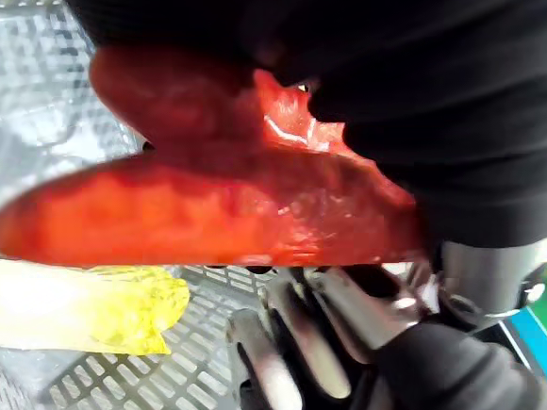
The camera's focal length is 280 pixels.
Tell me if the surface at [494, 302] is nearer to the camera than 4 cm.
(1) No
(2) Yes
1
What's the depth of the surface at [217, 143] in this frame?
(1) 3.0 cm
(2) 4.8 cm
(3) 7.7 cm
3
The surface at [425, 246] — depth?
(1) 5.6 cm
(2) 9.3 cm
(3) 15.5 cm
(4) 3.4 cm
2
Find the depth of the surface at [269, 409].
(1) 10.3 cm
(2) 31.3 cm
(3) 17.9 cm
1
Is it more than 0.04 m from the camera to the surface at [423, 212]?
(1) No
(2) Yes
2
